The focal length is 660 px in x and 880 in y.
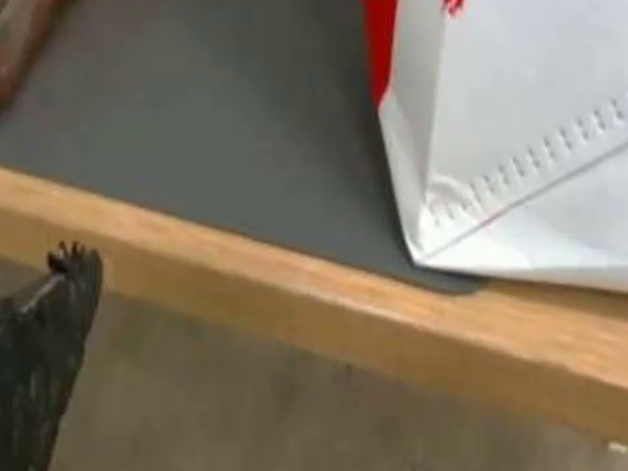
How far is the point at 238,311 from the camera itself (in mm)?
240

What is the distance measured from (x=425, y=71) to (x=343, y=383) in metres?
0.931

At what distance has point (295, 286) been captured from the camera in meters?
0.232

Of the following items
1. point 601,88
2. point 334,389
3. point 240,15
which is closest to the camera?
point 601,88

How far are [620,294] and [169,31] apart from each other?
21.2cm

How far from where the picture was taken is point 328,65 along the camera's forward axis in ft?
0.985

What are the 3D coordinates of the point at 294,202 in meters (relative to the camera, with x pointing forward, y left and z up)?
(0.252, 0.007, 0.009)

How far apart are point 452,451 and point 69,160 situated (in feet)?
2.938

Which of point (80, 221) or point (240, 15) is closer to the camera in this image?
point (80, 221)

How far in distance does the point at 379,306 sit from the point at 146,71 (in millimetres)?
138

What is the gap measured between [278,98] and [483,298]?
0.368 ft

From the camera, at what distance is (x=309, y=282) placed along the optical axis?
0.233 m

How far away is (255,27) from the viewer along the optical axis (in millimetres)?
317

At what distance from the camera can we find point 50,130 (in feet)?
0.880

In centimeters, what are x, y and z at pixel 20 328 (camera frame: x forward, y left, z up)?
(9.8, 4.4, -1.1)

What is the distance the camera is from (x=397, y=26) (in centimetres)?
21.6

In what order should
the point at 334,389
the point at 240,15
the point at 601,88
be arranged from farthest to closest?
the point at 334,389 > the point at 240,15 > the point at 601,88

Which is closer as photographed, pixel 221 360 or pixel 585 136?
pixel 585 136

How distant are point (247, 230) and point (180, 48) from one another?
0.095m

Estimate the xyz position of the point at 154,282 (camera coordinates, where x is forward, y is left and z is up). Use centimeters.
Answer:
(24.5, 5.9, -1.3)

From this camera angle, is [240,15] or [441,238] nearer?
[441,238]

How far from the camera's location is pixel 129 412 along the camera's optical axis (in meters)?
1.058

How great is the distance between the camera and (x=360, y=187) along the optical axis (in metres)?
0.257
